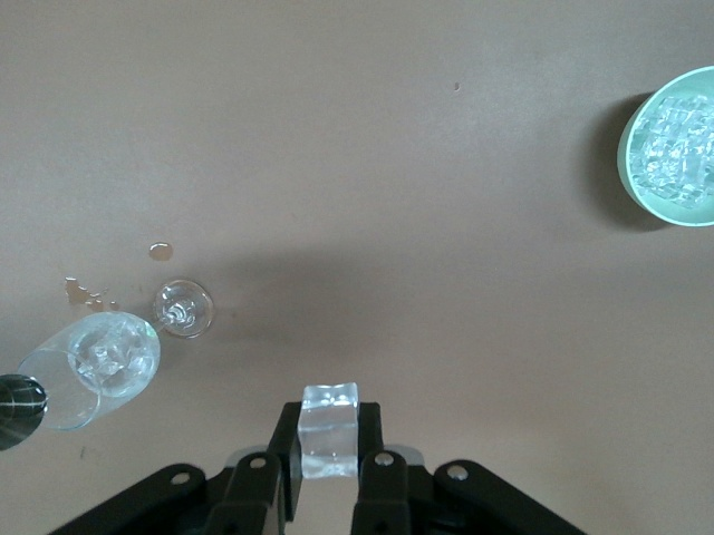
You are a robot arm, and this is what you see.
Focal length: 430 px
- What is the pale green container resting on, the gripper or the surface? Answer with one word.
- Surface
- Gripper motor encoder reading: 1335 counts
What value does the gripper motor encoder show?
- 1335 counts
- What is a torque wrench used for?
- Tightening bolts to a set torque
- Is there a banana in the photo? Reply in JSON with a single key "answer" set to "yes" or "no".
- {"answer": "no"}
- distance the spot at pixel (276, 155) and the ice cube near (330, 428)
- about 36.1 cm
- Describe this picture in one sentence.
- A black gripper holds a clear, ice-like block above a plain greyish surface, with a stemmed glass holding clear pieces on the left, a few small wet spots near it, and a pale green bowl of clear pieces at the upper right.
